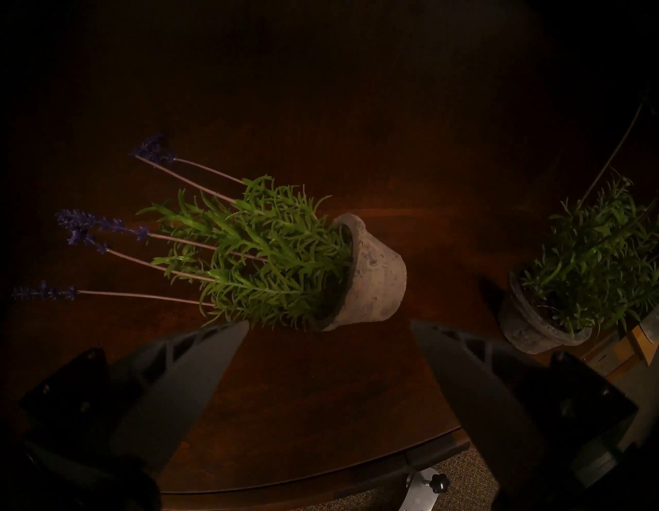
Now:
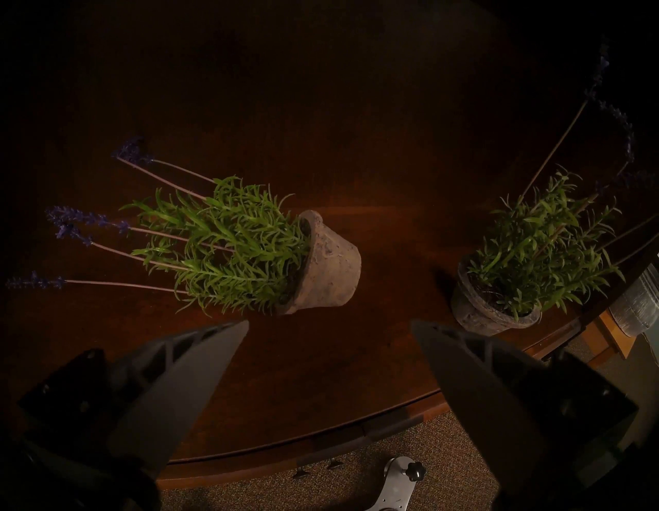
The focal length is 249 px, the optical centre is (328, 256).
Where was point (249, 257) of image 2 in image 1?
[284, 268]
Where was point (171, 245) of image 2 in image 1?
[196, 253]
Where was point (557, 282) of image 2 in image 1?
[621, 298]
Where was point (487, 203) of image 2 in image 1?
[526, 204]
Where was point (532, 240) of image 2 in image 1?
[597, 251]
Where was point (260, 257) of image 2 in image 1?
[297, 269]
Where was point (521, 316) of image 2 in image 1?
[576, 333]
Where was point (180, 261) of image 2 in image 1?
[206, 271]
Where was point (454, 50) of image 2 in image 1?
[497, 41]
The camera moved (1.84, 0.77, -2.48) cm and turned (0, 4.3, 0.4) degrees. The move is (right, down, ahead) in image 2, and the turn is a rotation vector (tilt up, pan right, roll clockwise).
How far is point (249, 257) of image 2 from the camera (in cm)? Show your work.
In image 1: (284, 268)
Lens distortion: small
With the camera's turn undone = (284, 268) rotated by (0, -4.3, -0.4) degrees = (265, 269)
Parallax in x = 265 - 249 = 16 px
Pixels from centre = 265 - 328 = -63 px
Depth = (focal length × move right - pixels from centre × move ahead) / parallax = (249 × 1.84 - (-63) × (-2.48)) / 16 = (458.16 - 156.24) / 16 = 301.92 / 16 = 18.9 cm
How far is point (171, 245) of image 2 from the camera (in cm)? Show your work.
In image 1: (196, 253)
Lens distortion: too large to triangulate
Depth by eye ≈ 19.1 cm
